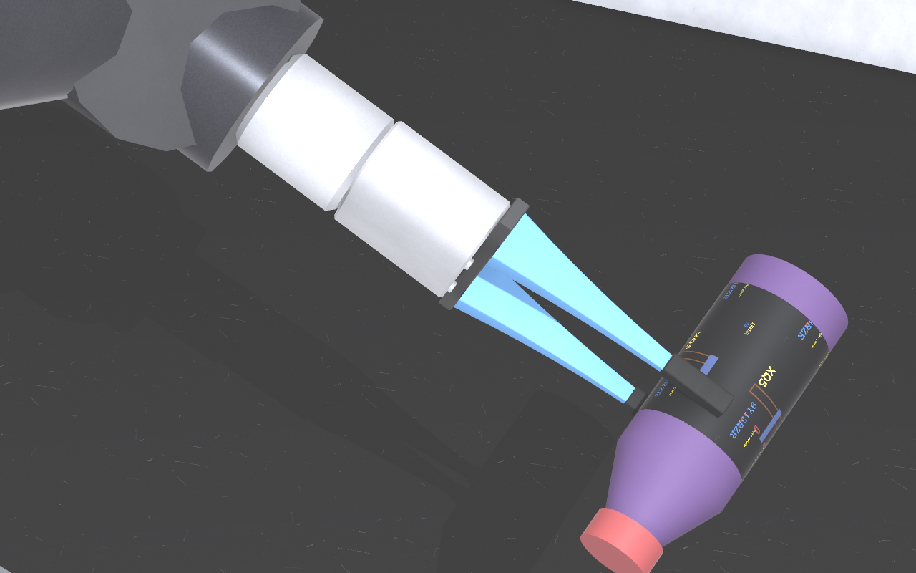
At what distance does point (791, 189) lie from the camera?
3.71 meters

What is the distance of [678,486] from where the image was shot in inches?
43.22

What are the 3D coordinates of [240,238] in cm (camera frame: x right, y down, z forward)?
(-27.4, -6.0, 358.5)

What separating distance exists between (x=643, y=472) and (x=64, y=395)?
2139mm

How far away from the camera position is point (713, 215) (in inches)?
143.00

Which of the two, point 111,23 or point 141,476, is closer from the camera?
point 111,23

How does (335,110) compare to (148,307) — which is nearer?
(335,110)

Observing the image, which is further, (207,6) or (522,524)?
(522,524)

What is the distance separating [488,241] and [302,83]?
0.10 metres

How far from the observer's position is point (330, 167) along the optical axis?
1.11 metres

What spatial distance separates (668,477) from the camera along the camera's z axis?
3.601 feet

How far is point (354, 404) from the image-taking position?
3.15m

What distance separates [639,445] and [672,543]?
5.763 ft

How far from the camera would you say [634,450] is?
3.628ft

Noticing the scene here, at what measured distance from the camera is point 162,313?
3378 mm

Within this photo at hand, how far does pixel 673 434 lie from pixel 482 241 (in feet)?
0.34

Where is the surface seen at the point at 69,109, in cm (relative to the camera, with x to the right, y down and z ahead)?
(-54.9, -25.0, 403.2)
